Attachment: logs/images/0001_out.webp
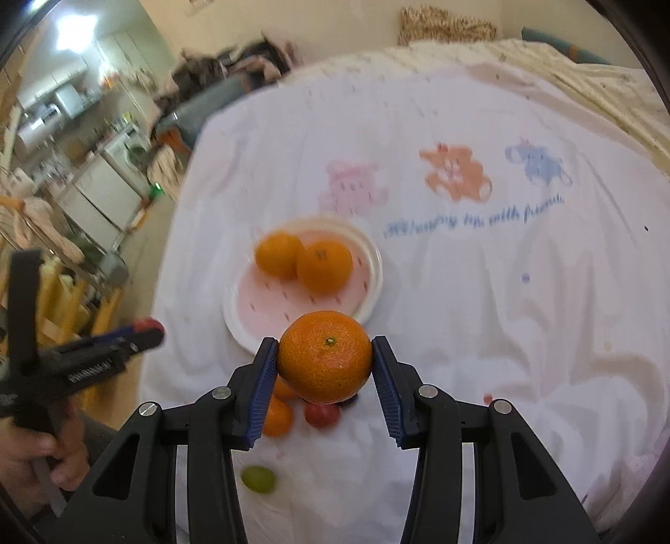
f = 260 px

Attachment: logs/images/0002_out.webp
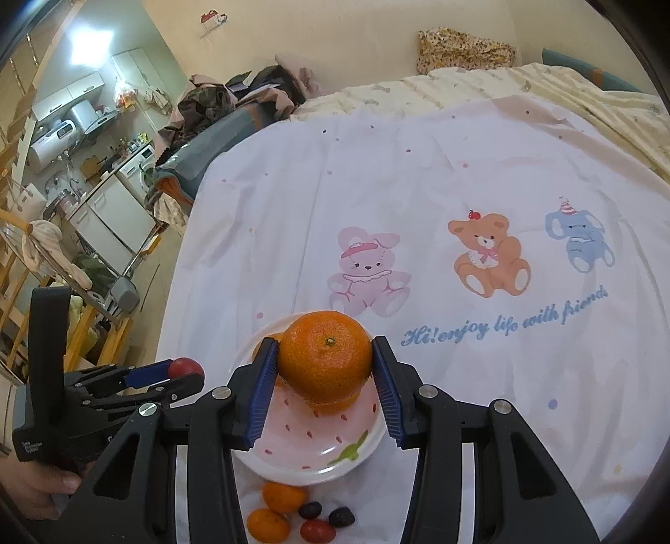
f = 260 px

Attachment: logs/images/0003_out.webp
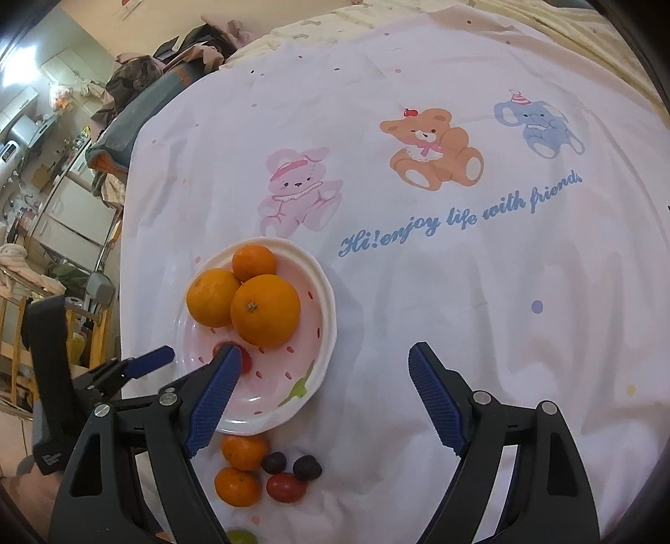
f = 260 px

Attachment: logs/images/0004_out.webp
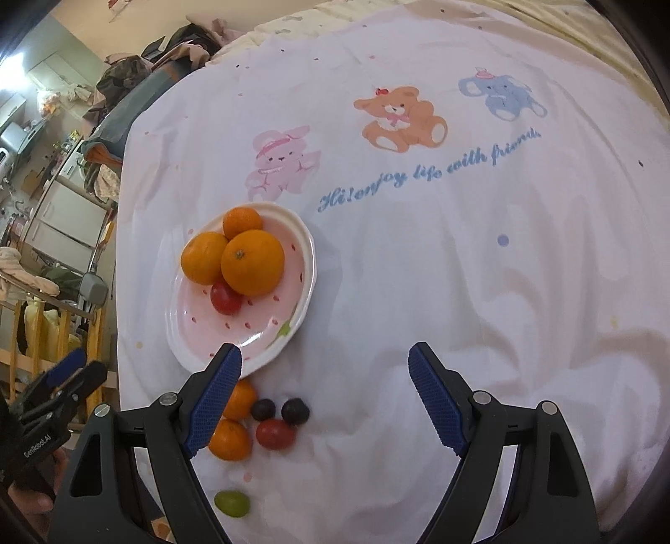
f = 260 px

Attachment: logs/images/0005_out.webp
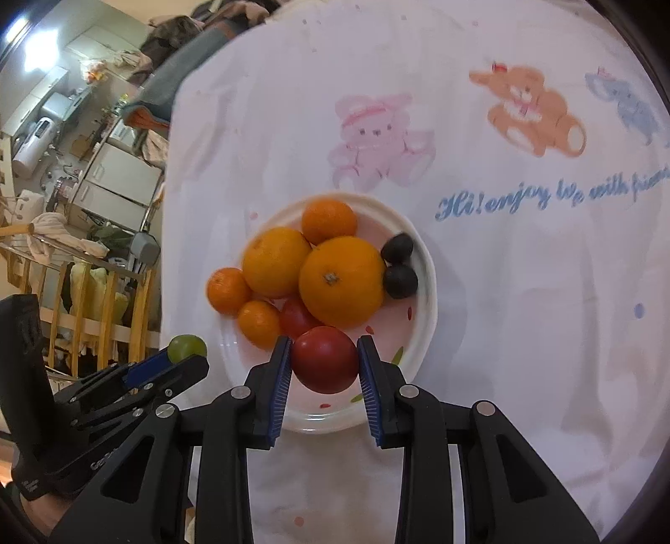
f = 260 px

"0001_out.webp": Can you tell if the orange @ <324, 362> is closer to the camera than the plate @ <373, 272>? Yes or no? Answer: Yes
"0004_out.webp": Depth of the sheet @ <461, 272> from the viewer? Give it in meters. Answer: 0.184
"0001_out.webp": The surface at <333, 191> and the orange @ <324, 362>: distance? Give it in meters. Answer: 0.337
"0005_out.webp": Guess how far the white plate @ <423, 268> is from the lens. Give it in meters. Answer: 0.161
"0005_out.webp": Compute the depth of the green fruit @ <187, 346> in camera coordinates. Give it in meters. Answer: 0.161
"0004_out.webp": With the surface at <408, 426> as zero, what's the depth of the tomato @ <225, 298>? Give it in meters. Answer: 0.087
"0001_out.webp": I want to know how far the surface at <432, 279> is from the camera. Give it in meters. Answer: 0.257
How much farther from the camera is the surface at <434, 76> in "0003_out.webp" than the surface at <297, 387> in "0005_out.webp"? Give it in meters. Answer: 0.080
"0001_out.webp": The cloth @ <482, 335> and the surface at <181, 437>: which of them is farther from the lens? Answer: cloth @ <482, 335>
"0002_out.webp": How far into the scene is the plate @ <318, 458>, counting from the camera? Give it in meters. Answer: 0.211
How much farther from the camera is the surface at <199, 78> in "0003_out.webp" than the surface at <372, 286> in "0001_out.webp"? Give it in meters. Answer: 0.337
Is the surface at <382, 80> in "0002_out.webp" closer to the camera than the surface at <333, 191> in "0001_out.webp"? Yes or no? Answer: No
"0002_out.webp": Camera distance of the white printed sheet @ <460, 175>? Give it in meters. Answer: 0.373
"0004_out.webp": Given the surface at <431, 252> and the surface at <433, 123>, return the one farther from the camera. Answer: surface at <433, 123>
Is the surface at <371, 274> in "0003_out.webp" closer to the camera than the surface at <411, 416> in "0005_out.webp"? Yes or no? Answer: No
